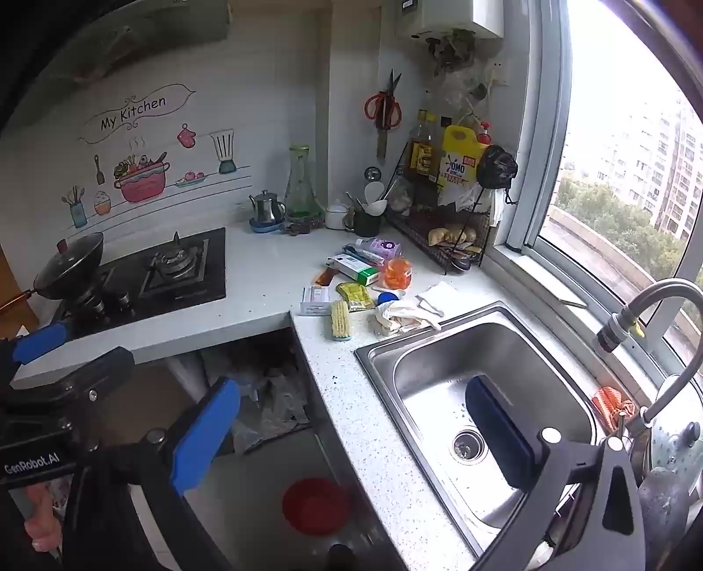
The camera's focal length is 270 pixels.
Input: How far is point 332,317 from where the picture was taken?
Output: roughly 0.50m
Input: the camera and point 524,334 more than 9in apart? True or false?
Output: true
